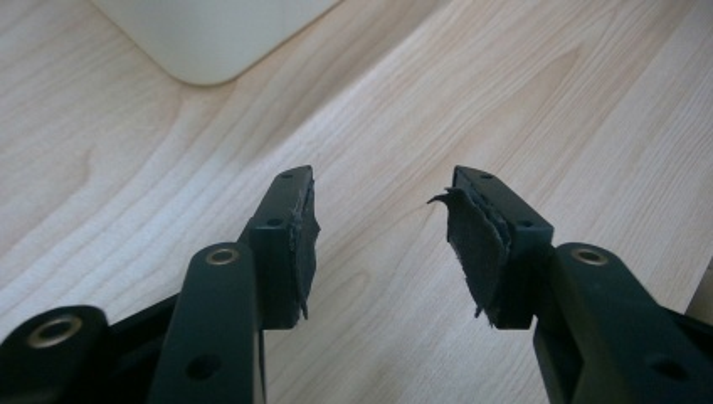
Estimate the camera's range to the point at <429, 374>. Around 151 mm
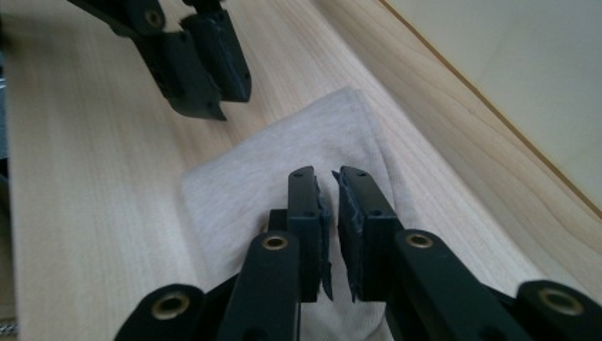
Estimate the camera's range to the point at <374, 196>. Around 76 mm
